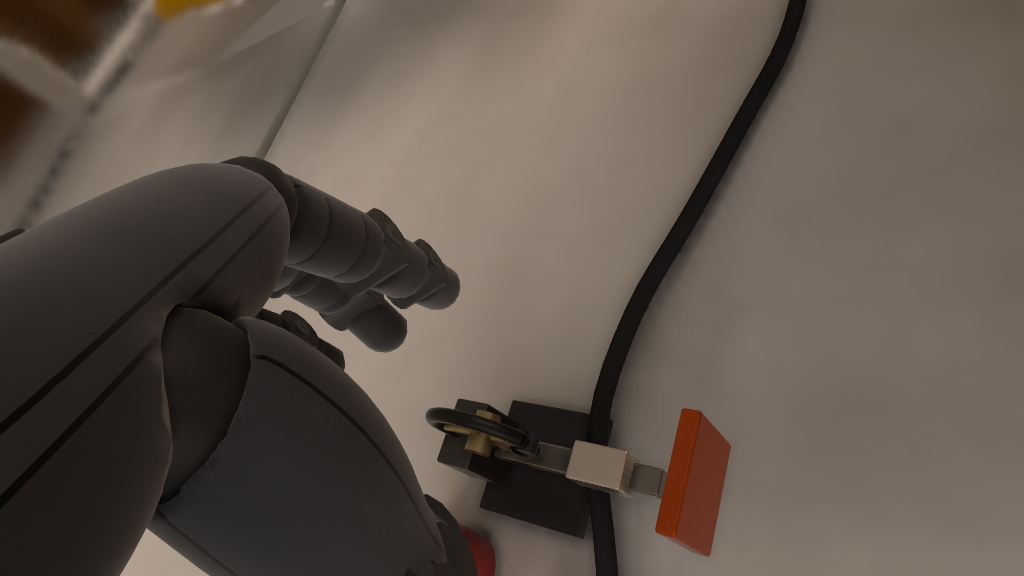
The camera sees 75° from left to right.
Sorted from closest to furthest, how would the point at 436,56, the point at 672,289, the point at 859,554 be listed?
the point at 859,554 → the point at 672,289 → the point at 436,56

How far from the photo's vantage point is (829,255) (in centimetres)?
49.4

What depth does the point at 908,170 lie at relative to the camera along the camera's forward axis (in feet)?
1.621

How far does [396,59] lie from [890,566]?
0.830 m

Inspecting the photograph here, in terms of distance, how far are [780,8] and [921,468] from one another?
1.434ft

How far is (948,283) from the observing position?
44.4 cm

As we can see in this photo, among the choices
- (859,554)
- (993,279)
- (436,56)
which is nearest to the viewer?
(859,554)

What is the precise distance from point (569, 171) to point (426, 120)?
0.252 meters

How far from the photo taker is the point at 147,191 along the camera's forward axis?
0.098 metres

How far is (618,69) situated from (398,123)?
12.06 inches

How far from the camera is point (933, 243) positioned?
46.1 centimetres

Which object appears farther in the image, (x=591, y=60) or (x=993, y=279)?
(x=591, y=60)

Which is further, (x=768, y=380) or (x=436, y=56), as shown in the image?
(x=436, y=56)

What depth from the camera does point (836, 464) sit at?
1.404 ft

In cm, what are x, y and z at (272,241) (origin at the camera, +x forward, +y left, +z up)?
(11.0, 4.0, 0.8)

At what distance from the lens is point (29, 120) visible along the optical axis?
76.6 cm

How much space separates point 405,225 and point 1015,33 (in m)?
0.577

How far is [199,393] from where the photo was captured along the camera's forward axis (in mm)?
78

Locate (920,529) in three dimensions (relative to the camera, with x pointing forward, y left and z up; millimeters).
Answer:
(390, -240, -142)

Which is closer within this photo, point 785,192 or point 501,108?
point 785,192

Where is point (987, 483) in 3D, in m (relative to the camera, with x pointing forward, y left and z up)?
(0.385, -0.276, -0.113)

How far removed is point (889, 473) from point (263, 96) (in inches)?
37.38

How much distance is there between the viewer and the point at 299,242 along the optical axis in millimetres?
139
